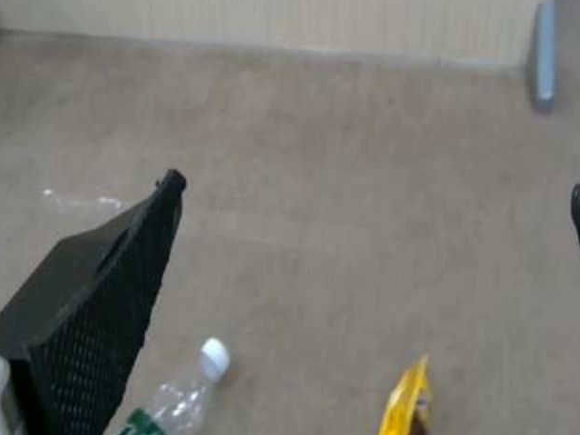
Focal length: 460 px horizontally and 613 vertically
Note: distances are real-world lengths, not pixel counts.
Euclidean distance the spot at pixel x=210, y=162 to the spot at pixel x=356, y=260 - 0.290 meters
greater camera distance (the spot at pixel x=386, y=325, the spot at pixel x=536, y=146) - the spot at pixel x=536, y=146
camera-to-spot at pixel x=356, y=260 distance - 0.617 meters
depth reading for the spot at pixel x=480, y=282 - 0.576 meters
